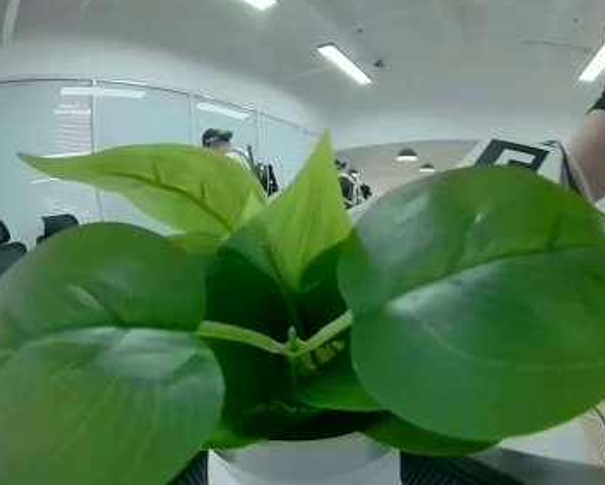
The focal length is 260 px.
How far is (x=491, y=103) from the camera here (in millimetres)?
3822

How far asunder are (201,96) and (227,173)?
3.48m

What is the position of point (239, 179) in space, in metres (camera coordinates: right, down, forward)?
(-0.031, -0.032, 0.129)

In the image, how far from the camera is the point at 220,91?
10.293ft

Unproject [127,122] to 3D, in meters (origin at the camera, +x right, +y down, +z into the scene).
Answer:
(-1.653, -1.254, 2.275)

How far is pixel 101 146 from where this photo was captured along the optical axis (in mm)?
2087

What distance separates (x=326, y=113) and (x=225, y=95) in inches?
96.55

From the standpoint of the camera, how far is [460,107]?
4.09 m

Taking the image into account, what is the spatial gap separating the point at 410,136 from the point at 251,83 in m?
2.89

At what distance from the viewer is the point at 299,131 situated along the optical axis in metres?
4.48

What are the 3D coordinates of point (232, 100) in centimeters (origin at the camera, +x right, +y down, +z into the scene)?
(-88.2, -187.6, 330.0)

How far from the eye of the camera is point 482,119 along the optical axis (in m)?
3.95

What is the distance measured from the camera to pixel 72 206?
1.89m

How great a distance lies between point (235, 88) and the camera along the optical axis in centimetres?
332.3

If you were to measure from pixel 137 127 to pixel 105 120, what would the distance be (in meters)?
0.33

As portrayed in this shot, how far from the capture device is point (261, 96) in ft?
12.17
